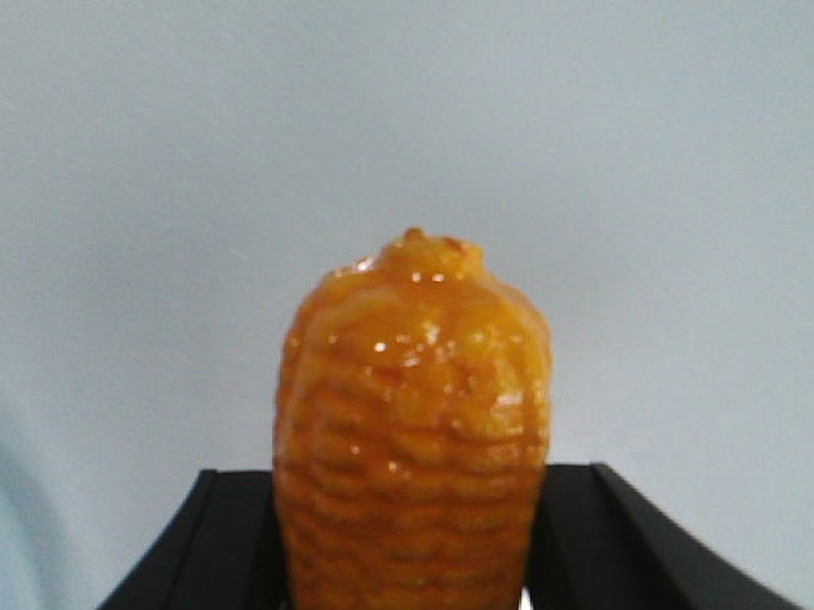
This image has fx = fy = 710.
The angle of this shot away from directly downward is 3°.
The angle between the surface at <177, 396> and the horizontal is 0°.
